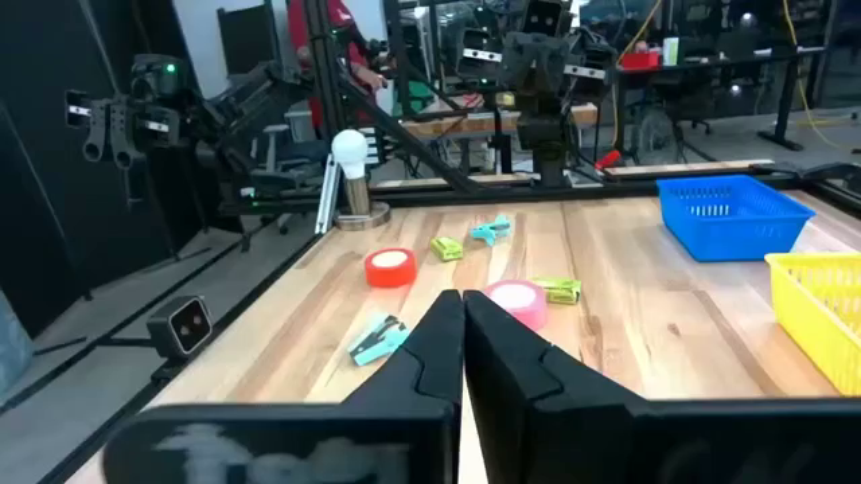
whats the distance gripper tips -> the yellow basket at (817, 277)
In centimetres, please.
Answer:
~40.7 centimetres
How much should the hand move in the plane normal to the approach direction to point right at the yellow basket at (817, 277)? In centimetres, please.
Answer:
right 31.6 centimetres; down 10.1 centimetres
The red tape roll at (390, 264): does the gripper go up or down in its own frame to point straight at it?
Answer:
down
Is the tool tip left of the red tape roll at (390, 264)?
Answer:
no
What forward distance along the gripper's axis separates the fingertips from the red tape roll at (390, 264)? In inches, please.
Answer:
~15.1 inches
